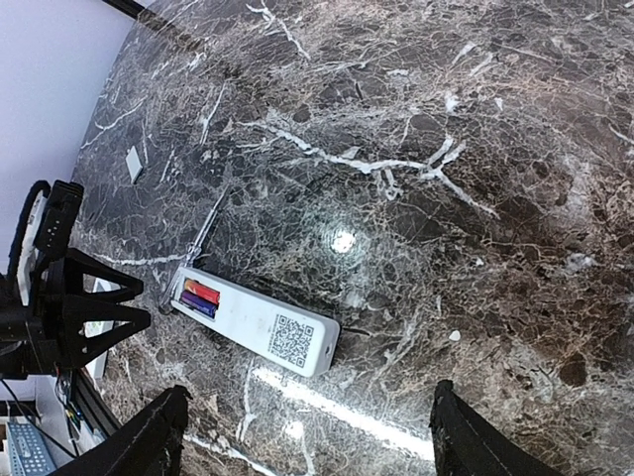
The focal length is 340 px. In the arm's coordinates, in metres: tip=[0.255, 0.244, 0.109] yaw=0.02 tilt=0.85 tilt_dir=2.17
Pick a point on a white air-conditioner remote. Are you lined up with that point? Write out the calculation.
White air-conditioner remote: at (295, 337)
Spot straight below the gripper: (405, 366)
Gap right in the image: about -0.060 m
Gap up in the image: about 0.017 m
Image right, in the arm's axes = (cos(yaw), sin(yaw)) = (cos(0.02), sin(0.02)) = (1.000, 0.020)
Image up, in the arm's axes = (-sin(yaw), cos(yaw)) = (-0.020, 1.000)
Move = gap right * image right + gap up * image up = -0.060 * (1.000, 0.020) + 0.017 * (-0.020, 1.000) = (-0.060, 0.016) m
New position = tip + move = (0.255, 0.244) + (-0.060, 0.016) = (0.195, 0.260) m
Length of the move = sqrt((-0.060)^2 + 0.016^2) = 0.062 m
Lined up (within 0.02 m)? 0.062 >= 0.02, so no
